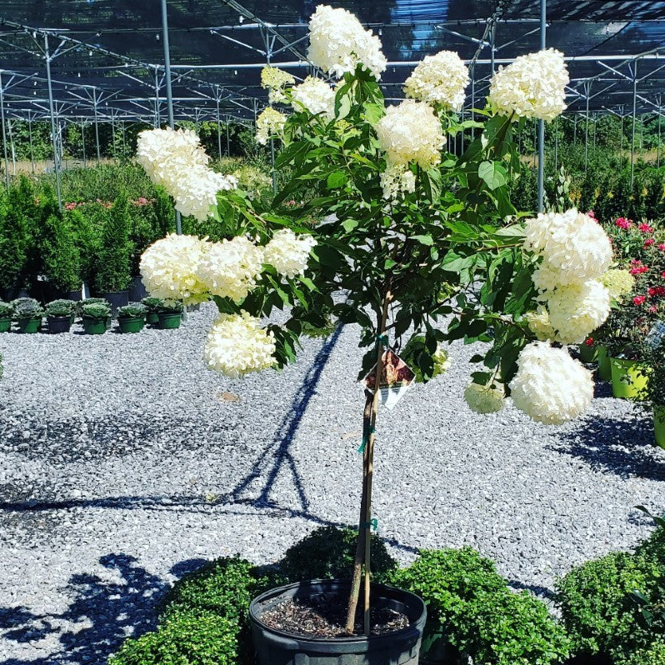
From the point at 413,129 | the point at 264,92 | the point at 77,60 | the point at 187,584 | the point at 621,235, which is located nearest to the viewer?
the point at 413,129

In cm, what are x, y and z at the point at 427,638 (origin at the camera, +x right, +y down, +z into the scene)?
(31, 100, 290)

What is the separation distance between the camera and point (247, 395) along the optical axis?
21.8 feet

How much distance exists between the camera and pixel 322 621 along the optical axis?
8.89 ft

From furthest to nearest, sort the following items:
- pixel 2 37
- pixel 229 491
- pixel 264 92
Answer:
pixel 264 92 > pixel 2 37 > pixel 229 491

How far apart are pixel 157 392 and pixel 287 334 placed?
4659 mm

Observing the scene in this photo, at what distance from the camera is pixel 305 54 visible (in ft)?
43.6

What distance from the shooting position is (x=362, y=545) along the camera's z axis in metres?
2.65

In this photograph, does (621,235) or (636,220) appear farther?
(636,220)

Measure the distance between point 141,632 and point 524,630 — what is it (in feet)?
4.56

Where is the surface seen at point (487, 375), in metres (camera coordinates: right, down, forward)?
(0.38, 0.11, 2.23)

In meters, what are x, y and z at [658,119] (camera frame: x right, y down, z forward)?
(10.03, -6.54, 27.67)

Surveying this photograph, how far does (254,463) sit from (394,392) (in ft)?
8.61

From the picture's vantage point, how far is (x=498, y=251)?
2056 millimetres

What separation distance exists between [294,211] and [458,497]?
2747 millimetres

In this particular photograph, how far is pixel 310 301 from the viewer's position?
2343 millimetres

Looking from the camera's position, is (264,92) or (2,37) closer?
(2,37)

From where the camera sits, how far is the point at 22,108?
2490cm

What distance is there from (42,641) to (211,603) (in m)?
0.82

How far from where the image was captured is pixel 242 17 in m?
9.76

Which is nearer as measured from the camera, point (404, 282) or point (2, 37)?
point (404, 282)

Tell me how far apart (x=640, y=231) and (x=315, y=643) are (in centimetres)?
620

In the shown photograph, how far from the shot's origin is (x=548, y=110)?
1.93 m
